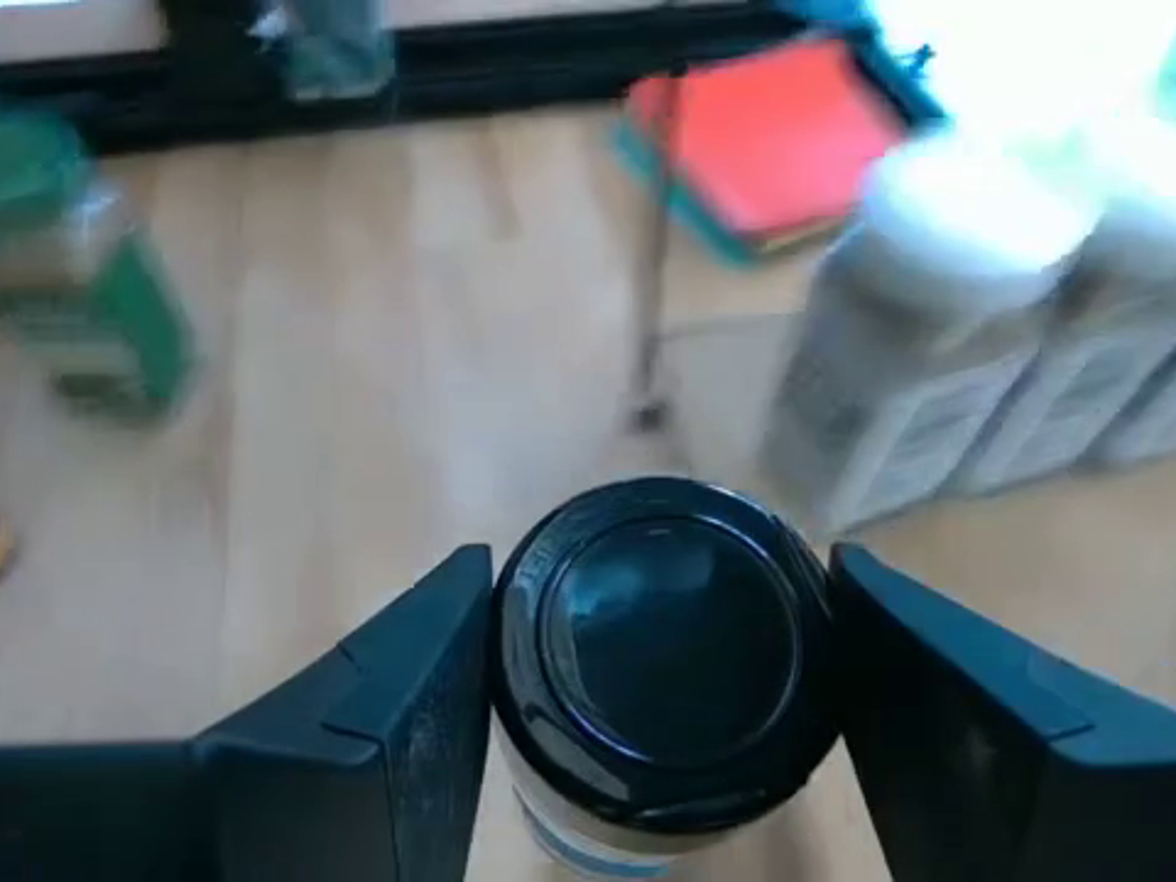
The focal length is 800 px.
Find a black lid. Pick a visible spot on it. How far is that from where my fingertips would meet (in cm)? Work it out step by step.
Where the fingertips would meet: pixel (662, 582), depth: about 10.9 cm
Black lid: pixel (518, 699), depth: about 8.7 cm
Ahead = object depth - fingertip depth = 8.7 - 10.9 = -2.2 cm
Right of the fingertips: about -1.8 cm
Down from the fingertips: about 0.9 cm
Straight-line distance = sqrt(ahead^2 + right^2 + down^2) = sqrt((-2.2)^2 + (-1.8)^2 + 0.9^2) = 3.0 cm
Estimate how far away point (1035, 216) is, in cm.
15.7
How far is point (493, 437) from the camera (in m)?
0.31
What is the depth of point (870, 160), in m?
0.40
